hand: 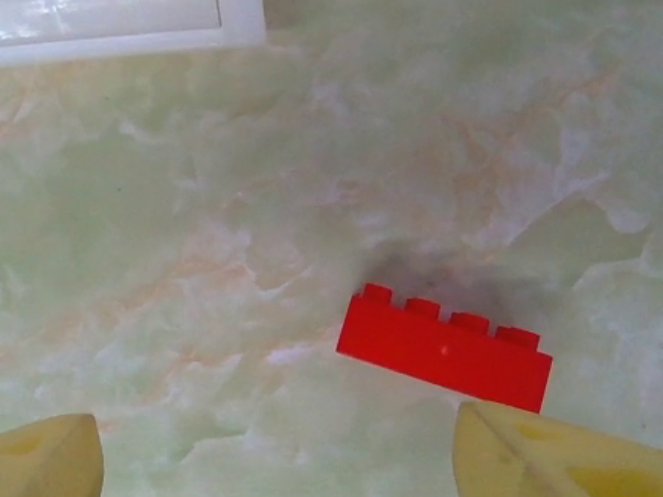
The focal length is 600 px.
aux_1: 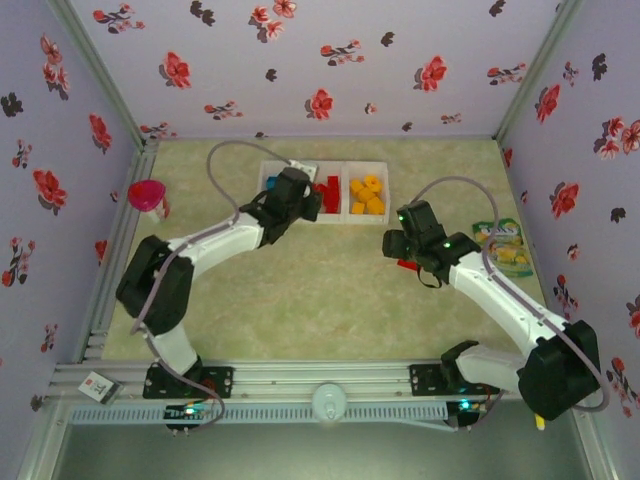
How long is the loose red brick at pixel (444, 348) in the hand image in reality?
Roughly 6 cm.

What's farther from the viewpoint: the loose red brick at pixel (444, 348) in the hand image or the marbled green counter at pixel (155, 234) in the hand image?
The marbled green counter.

